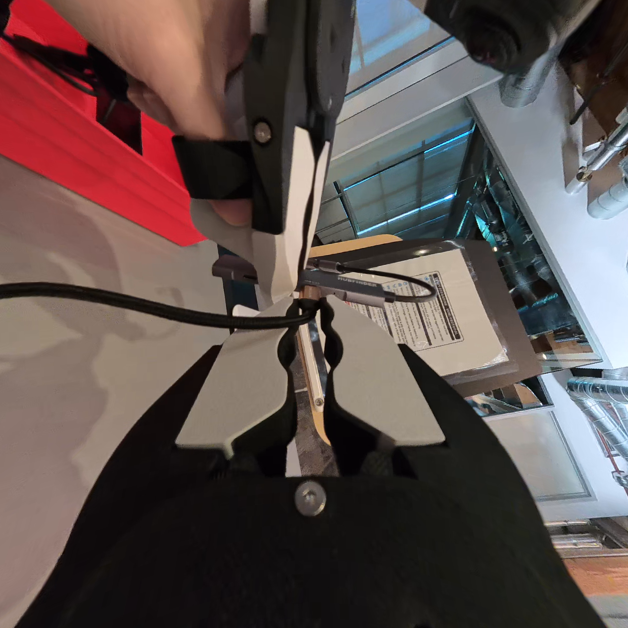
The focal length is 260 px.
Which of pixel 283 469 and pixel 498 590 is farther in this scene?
pixel 283 469

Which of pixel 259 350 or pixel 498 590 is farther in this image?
pixel 259 350

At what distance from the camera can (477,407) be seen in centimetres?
353.0

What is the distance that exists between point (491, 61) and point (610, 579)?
10.753 ft

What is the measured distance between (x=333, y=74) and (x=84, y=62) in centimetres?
31.3

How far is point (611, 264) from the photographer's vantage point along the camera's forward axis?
7.051ft

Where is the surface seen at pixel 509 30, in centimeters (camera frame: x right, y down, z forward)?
(6.6, -9.6, 8.9)

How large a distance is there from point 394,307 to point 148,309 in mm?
405

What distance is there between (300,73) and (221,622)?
13.6 cm

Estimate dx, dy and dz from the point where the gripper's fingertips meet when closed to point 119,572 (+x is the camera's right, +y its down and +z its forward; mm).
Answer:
(-29, 47, -104)

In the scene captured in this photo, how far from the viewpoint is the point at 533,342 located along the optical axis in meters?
4.341

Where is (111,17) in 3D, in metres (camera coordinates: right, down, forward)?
(-0.063, -0.092, 0.082)

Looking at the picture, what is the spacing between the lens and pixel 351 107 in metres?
2.957

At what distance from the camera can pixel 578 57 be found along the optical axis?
8.213ft

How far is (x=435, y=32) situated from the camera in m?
2.546

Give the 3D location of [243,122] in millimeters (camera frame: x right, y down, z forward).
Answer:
(-29, -79, 109)

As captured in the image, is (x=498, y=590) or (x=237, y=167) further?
(x=237, y=167)

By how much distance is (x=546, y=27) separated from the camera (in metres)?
0.083

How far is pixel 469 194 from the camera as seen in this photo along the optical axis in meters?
4.595

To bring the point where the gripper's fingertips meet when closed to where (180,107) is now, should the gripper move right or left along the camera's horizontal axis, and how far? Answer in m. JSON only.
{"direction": "left", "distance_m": 0.047}

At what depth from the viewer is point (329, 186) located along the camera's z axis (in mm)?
4014

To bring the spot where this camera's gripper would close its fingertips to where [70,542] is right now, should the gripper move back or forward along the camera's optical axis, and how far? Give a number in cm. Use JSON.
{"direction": "back", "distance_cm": 9.7}

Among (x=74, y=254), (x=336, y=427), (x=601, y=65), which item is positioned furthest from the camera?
(x=601, y=65)

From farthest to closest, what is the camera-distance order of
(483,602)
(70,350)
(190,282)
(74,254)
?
(190,282) > (74,254) > (70,350) > (483,602)

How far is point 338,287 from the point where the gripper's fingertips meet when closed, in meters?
0.022

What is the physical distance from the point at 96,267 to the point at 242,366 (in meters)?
0.299

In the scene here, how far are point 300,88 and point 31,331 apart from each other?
28.0 cm
